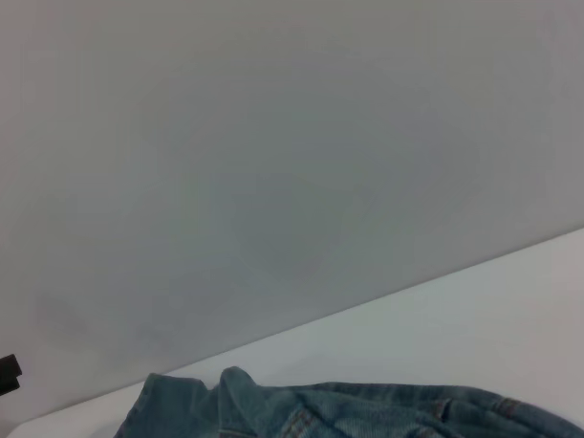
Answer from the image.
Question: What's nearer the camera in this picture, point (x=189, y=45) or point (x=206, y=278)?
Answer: point (x=189, y=45)

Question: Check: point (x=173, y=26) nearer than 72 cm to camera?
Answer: Yes

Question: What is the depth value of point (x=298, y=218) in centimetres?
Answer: 41.0

